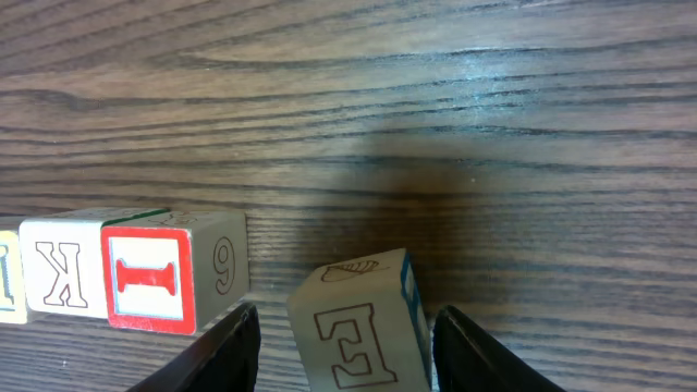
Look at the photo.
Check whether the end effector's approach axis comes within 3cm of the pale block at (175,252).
Nope.
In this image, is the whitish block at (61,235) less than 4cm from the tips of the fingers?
Nope.
